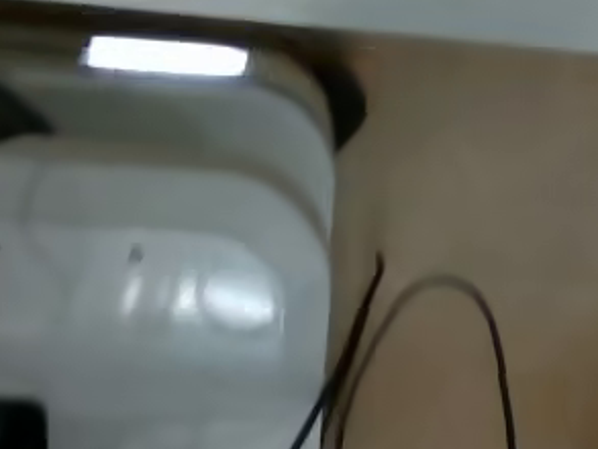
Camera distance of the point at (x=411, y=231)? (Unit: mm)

I'd say 853 millimeters.

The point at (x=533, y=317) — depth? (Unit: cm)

Close to 88 centimeters.

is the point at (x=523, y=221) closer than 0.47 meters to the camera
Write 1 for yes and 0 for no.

0

